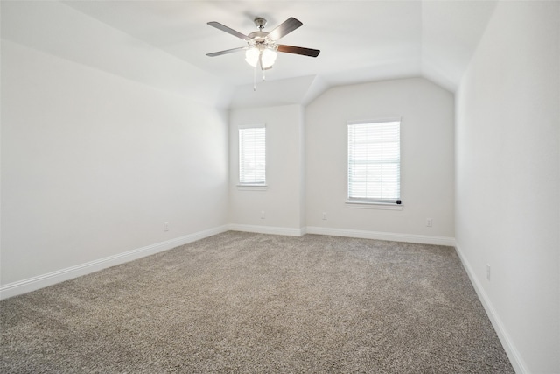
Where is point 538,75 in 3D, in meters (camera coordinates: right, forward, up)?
(1.30, 1.47, 0.56)

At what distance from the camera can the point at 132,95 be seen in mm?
3996

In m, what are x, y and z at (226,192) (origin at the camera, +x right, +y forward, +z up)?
(-1.10, 5.98, -0.11)

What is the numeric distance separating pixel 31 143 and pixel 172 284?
2.02 meters

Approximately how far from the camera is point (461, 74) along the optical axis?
360 cm

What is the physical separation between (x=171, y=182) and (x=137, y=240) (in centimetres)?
102

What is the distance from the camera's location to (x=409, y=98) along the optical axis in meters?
4.82

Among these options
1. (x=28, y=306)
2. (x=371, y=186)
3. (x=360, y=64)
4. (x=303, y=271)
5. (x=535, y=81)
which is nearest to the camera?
(x=535, y=81)

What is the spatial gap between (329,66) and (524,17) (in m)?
2.88

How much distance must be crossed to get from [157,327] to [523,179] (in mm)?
2611

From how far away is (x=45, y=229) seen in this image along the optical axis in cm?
308

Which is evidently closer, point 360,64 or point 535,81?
point 535,81

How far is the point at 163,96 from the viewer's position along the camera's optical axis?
4473mm

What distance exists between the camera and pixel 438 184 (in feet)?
15.4

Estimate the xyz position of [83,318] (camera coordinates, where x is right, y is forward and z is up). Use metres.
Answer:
(-1.59, 2.38, -1.06)

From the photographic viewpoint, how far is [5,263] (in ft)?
9.09

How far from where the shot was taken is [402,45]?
11.8 feet

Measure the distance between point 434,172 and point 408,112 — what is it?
3.48ft

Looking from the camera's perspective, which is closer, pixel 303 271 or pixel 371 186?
pixel 303 271

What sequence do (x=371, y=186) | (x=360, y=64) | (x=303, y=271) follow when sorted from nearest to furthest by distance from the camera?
(x=303, y=271), (x=360, y=64), (x=371, y=186)

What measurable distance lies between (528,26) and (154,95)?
13.9 ft

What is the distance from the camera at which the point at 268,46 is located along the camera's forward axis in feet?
9.97

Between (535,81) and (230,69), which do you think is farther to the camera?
(230,69)
